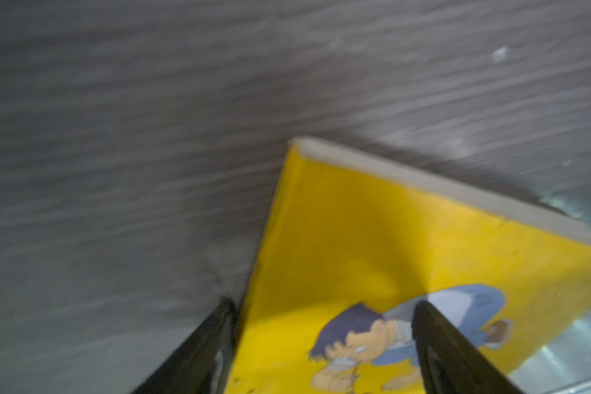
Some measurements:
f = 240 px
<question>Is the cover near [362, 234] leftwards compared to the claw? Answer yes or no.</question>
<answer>No.</answer>
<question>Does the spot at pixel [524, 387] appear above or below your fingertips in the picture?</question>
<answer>Below.</answer>
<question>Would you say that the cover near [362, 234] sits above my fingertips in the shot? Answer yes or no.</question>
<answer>Yes.</answer>
